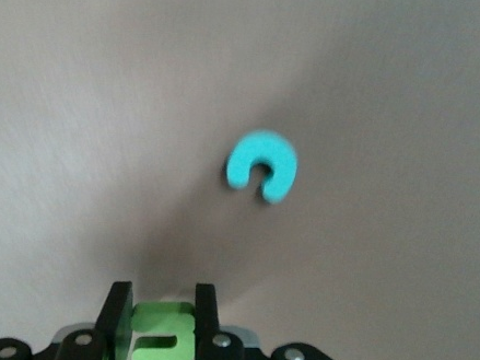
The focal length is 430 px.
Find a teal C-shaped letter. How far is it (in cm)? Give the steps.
Pixel: (261, 165)
Edge pixels: (231, 151), (294, 177)
Apparent size = √((294 − 231)² + (177 − 151)²) = 68 px
Physical size ≈ 2.5 cm
Depth = focal length × physical size / apparent size = 430 × 2.5 / 68 = 15.8 cm
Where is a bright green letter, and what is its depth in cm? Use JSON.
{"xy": [162, 336], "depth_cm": 15.4}
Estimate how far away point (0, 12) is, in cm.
15.0
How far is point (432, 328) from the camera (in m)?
0.172
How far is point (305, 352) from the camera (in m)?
0.109
